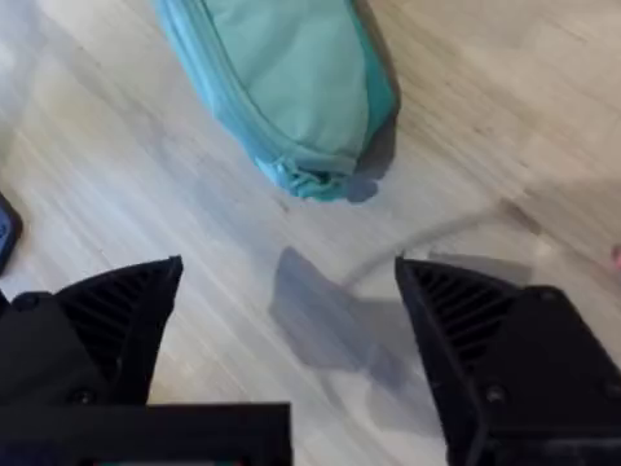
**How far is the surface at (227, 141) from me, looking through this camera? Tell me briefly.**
The camera is 11.5 inches from the surface at (227, 141).

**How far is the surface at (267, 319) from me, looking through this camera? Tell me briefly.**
The camera is 11.4 inches from the surface at (267, 319).

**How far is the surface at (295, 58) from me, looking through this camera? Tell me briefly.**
The camera is 7.8 inches from the surface at (295, 58).

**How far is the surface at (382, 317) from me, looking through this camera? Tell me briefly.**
The camera is 10.2 inches from the surface at (382, 317).

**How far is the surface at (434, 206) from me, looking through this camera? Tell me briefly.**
The camera is 9.6 inches from the surface at (434, 206).

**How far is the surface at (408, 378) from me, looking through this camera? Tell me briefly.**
The camera is 10.1 inches from the surface at (408, 378).

